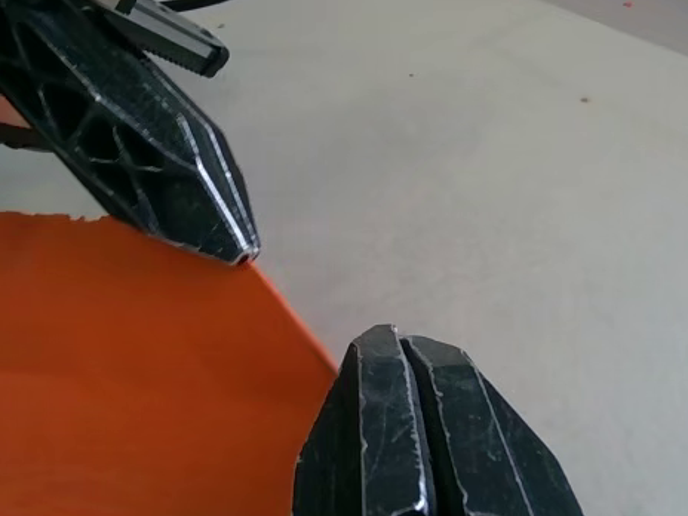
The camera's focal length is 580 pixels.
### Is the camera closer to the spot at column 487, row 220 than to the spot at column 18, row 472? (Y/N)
N.

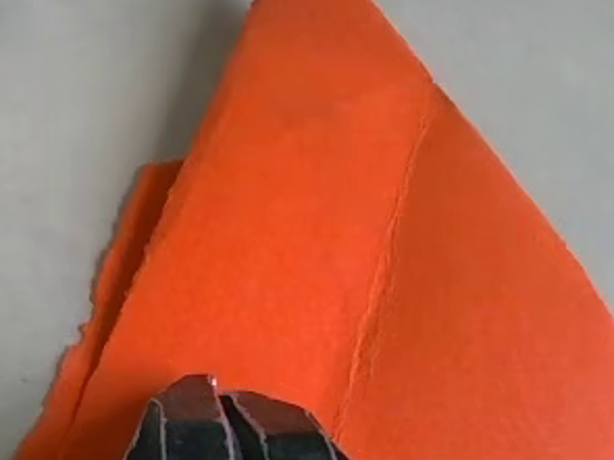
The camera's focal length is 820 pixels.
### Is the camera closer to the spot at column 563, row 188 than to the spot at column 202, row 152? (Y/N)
N.

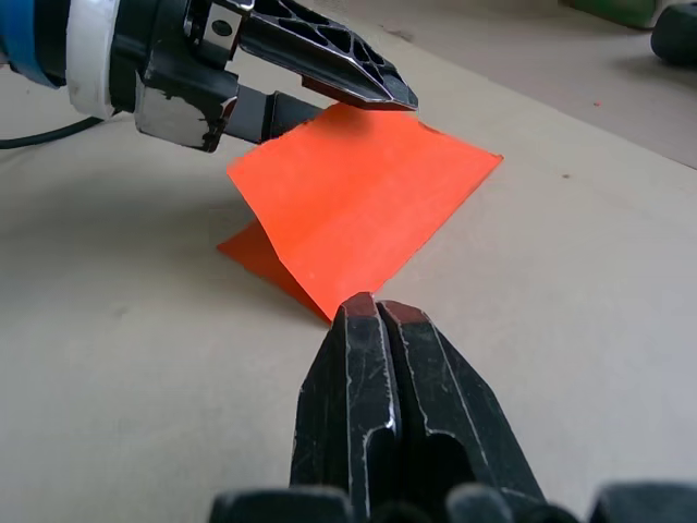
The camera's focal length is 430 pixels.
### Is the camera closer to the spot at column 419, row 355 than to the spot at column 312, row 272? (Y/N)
Y.

